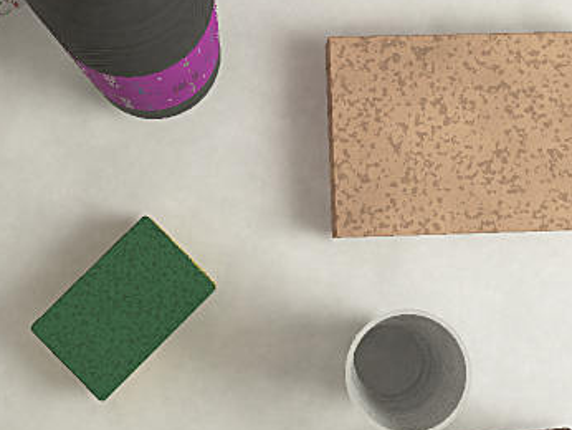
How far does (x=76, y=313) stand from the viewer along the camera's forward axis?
641 millimetres

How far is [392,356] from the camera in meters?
0.676

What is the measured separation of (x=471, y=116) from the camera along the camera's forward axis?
660 millimetres

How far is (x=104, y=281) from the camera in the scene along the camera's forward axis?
0.643 meters

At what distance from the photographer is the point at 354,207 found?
0.654m

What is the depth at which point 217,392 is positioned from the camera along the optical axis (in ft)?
2.211
